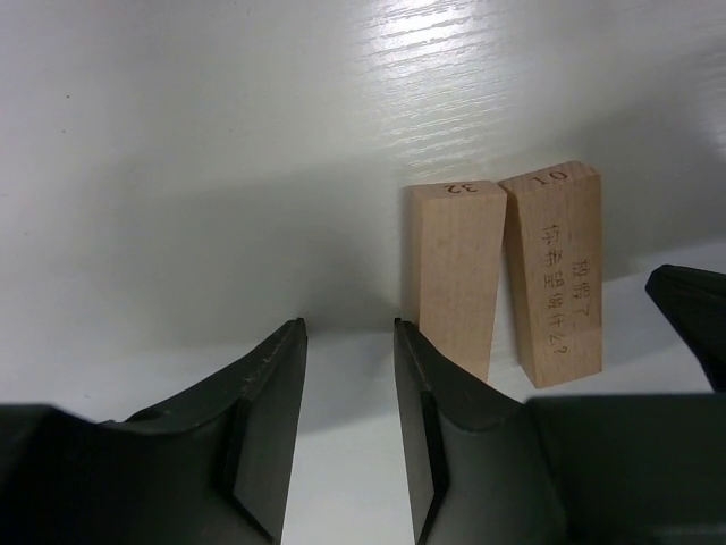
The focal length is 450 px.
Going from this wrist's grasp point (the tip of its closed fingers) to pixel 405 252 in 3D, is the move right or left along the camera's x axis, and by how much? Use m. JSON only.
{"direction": "right", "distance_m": 0.019}

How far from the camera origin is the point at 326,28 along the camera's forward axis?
111 millimetres

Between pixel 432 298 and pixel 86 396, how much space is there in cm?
12.4

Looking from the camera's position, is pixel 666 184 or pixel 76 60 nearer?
pixel 76 60

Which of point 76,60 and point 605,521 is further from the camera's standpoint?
point 76,60

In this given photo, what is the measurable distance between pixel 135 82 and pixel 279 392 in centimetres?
8.5

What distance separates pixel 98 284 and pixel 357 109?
0.094 metres

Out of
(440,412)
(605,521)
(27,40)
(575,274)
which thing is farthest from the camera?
(575,274)

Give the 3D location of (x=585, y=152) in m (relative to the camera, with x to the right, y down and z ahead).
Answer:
(0.066, -0.036, 0.132)

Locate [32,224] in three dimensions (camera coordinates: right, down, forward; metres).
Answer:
(-0.095, -0.014, 0.124)

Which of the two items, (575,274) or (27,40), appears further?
(575,274)

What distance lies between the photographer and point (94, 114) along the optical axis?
0.114 m

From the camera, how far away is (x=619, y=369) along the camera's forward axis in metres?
0.173

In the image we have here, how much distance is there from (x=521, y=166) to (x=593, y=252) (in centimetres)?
3.4

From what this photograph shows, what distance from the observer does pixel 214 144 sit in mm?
120

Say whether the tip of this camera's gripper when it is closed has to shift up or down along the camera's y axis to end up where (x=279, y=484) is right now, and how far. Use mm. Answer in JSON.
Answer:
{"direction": "down", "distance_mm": 31}

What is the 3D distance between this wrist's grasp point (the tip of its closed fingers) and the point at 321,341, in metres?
0.011

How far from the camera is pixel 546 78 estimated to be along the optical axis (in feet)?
0.399

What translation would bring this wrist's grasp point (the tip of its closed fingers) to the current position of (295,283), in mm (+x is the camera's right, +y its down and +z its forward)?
(-16, -15, -8)

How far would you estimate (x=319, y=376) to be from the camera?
0.522ft

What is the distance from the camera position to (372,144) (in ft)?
0.409

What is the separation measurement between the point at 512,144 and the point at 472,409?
8.5cm

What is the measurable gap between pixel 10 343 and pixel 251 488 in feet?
0.368

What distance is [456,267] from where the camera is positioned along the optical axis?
131 mm

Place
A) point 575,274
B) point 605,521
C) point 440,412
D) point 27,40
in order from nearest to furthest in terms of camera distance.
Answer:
point 605,521 < point 440,412 < point 27,40 < point 575,274

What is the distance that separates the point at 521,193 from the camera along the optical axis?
123mm

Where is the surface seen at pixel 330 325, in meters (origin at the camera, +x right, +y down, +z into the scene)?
(-0.012, 0.018, 0.150)
